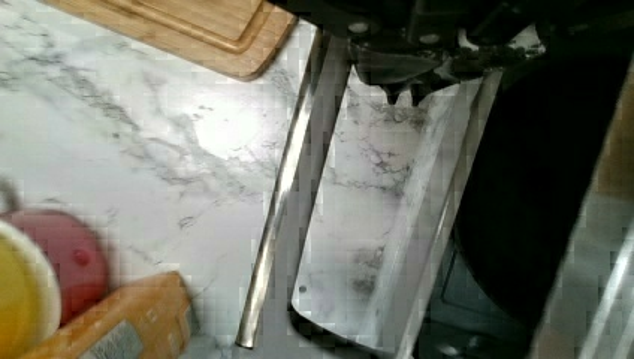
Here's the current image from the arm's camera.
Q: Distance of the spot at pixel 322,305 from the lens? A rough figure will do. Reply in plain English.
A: 37cm or so.
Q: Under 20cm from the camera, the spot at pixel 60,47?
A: No
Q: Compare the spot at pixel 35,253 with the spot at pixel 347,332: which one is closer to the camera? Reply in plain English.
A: The spot at pixel 35,253 is in front.
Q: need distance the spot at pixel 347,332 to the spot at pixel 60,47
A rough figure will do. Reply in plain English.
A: About 31cm.
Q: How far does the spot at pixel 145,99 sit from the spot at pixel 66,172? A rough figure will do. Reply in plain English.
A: Somewhere around 8cm.
